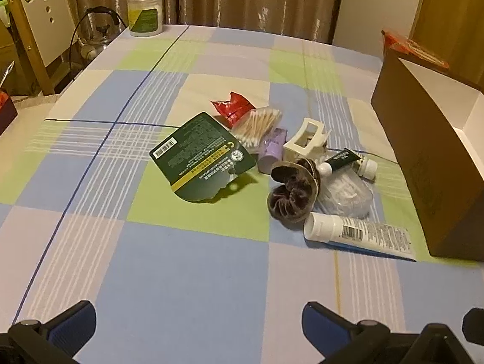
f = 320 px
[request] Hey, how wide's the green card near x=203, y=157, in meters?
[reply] 0.091
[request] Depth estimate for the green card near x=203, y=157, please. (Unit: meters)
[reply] 0.345
